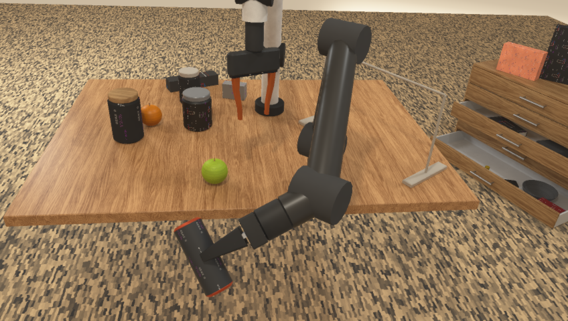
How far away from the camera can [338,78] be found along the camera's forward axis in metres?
0.932

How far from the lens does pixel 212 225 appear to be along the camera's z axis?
7.065 feet

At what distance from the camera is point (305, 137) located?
1081 millimetres

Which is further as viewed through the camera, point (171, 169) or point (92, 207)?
point (171, 169)

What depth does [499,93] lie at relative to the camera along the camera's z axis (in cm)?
259.8

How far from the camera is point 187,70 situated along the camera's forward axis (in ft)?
4.943

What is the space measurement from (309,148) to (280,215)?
0.309 meters

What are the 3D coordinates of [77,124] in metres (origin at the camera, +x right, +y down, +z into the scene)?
(-0.622, -0.108, 1.391)

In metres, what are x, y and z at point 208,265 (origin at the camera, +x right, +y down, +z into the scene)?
(-0.129, 0.180, 0.792)

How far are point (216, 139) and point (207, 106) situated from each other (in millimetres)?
100

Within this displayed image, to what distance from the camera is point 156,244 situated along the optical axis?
6.647 ft

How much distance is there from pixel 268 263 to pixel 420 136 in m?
0.878

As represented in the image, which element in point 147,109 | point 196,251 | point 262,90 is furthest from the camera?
point 262,90

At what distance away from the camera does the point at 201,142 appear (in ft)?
4.398

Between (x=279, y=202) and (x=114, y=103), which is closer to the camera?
(x=279, y=202)

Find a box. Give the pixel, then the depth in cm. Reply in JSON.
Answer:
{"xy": [229, 92], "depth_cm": 159.6}

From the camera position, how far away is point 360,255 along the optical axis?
2.036 metres

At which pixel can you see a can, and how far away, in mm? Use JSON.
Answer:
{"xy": [193, 247], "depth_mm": 794}

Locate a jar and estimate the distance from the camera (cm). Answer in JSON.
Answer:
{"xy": [125, 115], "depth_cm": 125.8}

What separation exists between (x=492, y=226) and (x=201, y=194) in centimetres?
168.4
